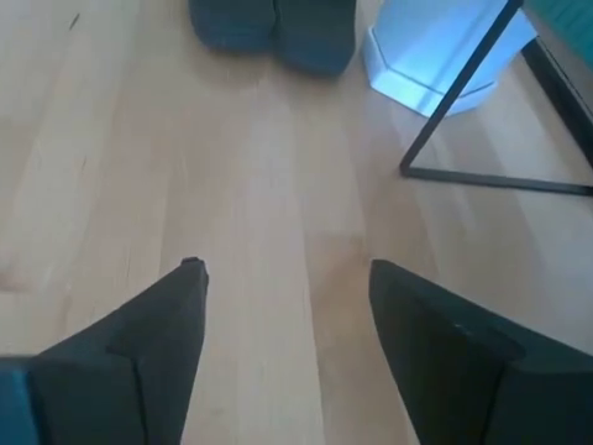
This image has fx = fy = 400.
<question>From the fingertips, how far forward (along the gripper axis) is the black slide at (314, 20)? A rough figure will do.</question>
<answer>32 cm</answer>
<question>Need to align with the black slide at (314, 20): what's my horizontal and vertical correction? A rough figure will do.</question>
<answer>5 cm right and 10 cm up</answer>
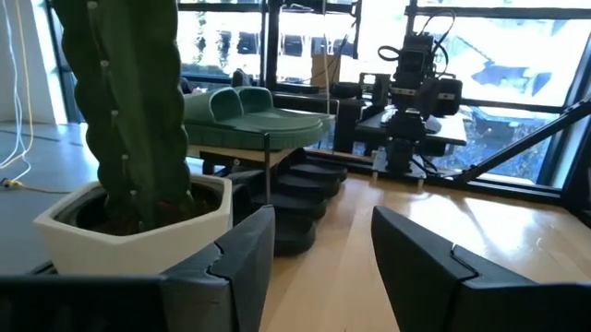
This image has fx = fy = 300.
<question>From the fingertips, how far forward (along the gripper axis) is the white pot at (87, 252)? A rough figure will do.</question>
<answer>7 cm</answer>
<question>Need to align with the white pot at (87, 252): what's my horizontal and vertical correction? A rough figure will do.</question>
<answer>15 cm left and 6 cm down</answer>
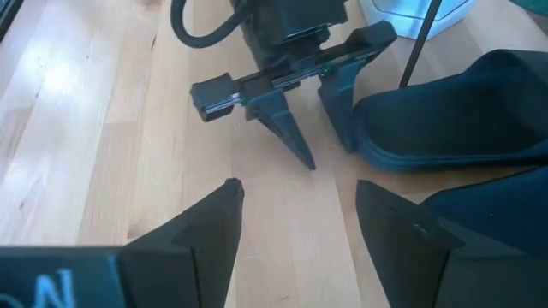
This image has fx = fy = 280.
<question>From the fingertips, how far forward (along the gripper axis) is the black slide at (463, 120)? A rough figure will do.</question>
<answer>14 cm</answer>
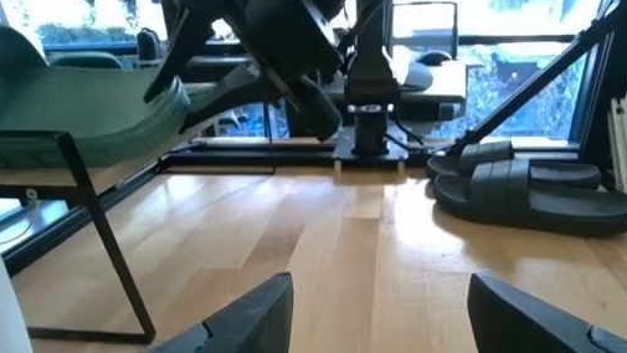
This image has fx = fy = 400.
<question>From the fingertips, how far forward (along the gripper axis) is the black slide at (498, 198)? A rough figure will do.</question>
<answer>37 cm</answer>
